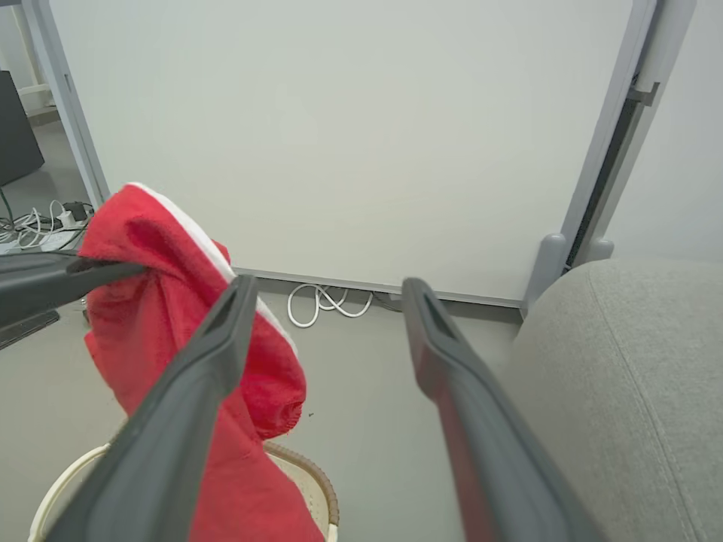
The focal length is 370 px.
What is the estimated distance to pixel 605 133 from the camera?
595mm

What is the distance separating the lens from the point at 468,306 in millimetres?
901

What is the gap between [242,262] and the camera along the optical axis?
0.854 meters

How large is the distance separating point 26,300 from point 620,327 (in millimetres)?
423

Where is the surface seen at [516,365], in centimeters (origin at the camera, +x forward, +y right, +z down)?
(49.4, 20.2, 12.4)

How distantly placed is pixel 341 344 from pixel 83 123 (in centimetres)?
72.5

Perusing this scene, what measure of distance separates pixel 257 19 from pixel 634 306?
65.1cm

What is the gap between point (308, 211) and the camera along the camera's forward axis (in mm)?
753

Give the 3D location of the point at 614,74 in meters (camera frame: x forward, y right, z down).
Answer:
(0.548, 0.372, -0.289)

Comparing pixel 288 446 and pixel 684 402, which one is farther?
pixel 288 446

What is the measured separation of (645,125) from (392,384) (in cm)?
59.1

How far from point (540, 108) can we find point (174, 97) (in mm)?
644

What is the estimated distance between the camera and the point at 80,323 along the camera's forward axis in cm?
79.4

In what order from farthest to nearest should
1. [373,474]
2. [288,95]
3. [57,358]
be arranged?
[57,358] → [288,95] → [373,474]

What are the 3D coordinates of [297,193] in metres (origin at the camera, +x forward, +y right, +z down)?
(0.733, -0.130, -0.159)

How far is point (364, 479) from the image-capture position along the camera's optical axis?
1.795 feet

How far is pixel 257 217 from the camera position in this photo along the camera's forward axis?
30.76 inches

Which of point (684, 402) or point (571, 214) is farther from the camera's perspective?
point (571, 214)

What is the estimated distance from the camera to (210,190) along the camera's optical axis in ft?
2.495

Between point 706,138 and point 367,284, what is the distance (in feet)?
2.046

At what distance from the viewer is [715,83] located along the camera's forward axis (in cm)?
52.8

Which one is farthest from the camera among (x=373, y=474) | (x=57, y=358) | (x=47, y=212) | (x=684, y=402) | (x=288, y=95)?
(x=47, y=212)
